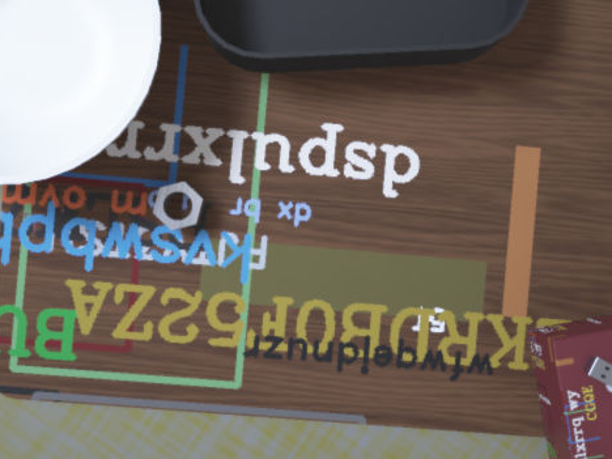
In this picture, how far from the camera is the bowl at pixel x=25, y=38? (Unit: inches)
approximately 12 inches
Are the camera and the nut at pixel x=165, y=199 separated by more than 7 inches?
yes
Give me the range from the camera to point x=49, y=229. (Unit: inches)
approximately 12 inches
Range to point x=314, y=264? (Unit: inches)
approximately 13 inches
please estimate depth for point x=327, y=287
(Unit: inches)
approximately 13 inches
Less than 6 inches from the camera: is that where point x=568, y=124 is?
no
Straight-line distance, point x=123, y=458 to point x=220, y=335? (Unit: inches)
approximately 3 inches
